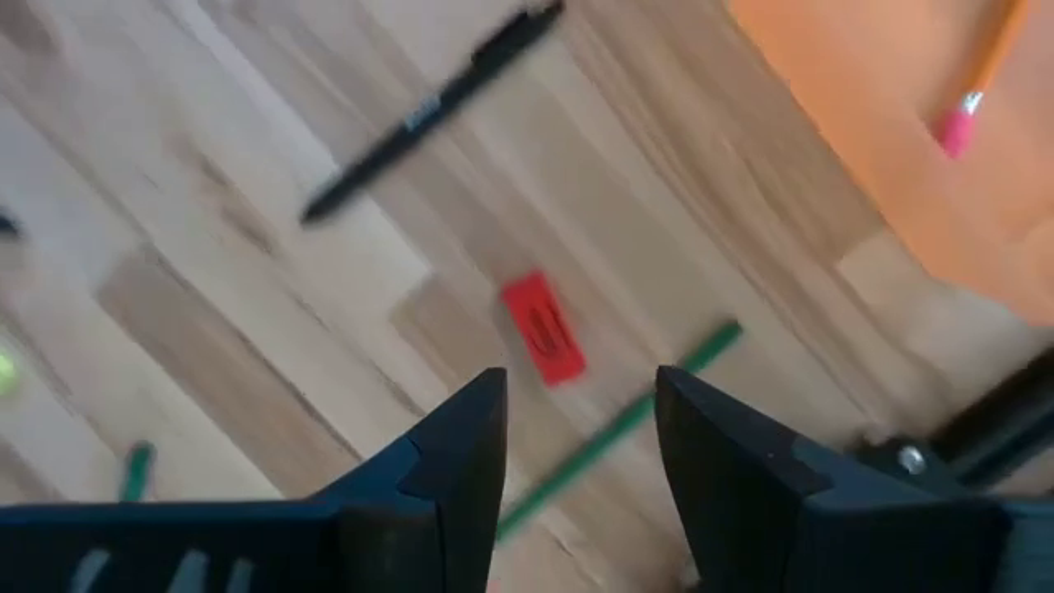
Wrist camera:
Q1. If the green pencil at column 618, row 432 and the orange pencil at column 972, row 74 swapped places, which way would the green pencil at column 618, row 432 have to move across the image, left or right?
(A) right
(B) left
A1. A

Q2. Is this statement true or false: the red eraser is not to the right of the orange pencil at column 972, row 74?
(A) true
(B) false
A2. A

